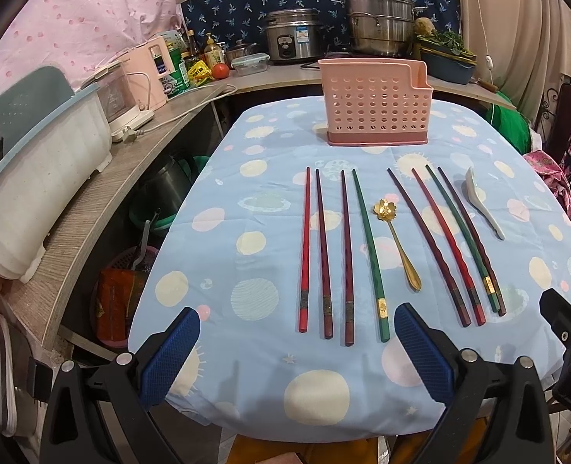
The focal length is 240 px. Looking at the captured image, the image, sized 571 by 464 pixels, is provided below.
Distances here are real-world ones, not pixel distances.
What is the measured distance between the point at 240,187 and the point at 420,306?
0.933 ft

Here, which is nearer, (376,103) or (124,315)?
(376,103)

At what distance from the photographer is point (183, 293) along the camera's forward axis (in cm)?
24.2

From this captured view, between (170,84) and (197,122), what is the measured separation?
0.736ft

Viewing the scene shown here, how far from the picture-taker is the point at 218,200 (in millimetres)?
337

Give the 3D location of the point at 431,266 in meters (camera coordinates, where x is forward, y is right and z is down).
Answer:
(0.210, 0.149, 0.035)

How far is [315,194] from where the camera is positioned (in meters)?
0.31

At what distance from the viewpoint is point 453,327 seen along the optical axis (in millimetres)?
164

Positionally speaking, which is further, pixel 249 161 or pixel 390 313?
pixel 249 161

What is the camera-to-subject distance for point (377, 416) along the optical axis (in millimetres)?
133

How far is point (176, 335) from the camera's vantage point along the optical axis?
0.09 metres

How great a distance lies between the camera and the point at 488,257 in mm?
196

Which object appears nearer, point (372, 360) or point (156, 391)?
point (156, 391)

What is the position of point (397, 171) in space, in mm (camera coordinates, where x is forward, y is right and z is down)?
(313, 162, -90)

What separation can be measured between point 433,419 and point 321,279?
0.566 ft

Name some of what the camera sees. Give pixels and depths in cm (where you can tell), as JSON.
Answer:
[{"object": "wooden counter", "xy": [82, 202]}, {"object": "pink perforated utensil holder", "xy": [376, 104], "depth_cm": 31.2}, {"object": "blue spotted cloth", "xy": [256, 202], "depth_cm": 31.7}, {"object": "white ceramic spoon", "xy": [484, 208], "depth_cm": 23.0}, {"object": "gold flower spoon", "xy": [397, 237], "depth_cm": 24.1}]

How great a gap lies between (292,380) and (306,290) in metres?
0.09

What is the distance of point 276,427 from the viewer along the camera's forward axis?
145 millimetres
